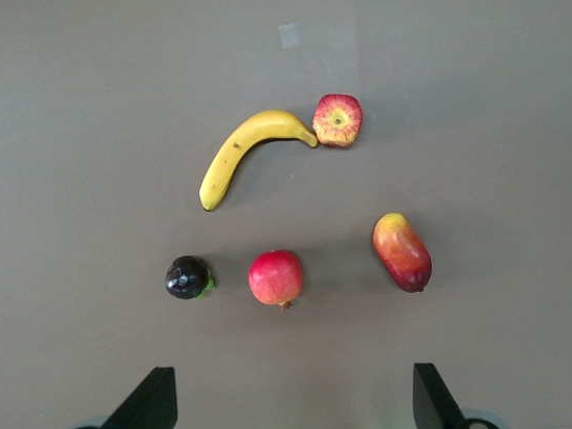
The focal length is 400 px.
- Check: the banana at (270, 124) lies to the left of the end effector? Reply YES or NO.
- YES.
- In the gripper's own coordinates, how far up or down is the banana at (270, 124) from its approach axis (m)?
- You'd move 0.159 meters up.
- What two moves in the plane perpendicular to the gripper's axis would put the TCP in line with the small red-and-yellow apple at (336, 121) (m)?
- Shift 0.027 meters right and 0.159 meters up.
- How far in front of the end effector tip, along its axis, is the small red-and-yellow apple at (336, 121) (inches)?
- About 14.2 inches along the axis.
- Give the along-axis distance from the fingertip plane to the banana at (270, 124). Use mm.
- 388 millimeters forward.
